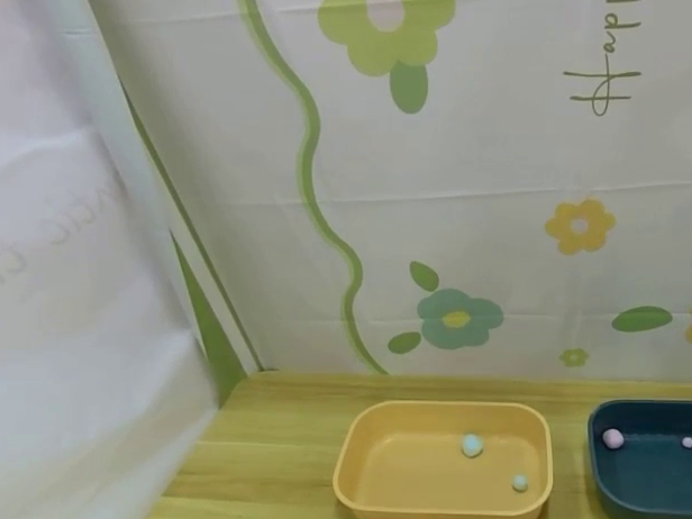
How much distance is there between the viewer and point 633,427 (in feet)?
1.973

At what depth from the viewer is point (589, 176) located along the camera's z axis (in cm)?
53.0

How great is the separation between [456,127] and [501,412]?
401 millimetres

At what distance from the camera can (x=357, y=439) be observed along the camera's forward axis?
657 mm

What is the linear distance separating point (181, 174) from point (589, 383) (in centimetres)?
62.7

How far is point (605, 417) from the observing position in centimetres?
61.0

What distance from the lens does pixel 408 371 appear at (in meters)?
0.797

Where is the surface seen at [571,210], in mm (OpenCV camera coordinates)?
(254, -64, 559)

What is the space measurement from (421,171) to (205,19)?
0.261 metres

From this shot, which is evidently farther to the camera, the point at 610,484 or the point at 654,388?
the point at 654,388

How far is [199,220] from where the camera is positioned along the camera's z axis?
734 mm

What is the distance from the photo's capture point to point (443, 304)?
69.7 centimetres

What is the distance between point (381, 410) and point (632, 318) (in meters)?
0.361

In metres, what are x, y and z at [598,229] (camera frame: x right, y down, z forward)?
(0.291, -0.042, 0.565)

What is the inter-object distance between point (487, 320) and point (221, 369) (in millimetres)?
399

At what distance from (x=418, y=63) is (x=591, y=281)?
351mm

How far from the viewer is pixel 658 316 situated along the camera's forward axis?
24.26 inches

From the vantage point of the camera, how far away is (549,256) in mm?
606

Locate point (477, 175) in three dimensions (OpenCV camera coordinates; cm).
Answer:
(14.3, -10.4, 56.5)
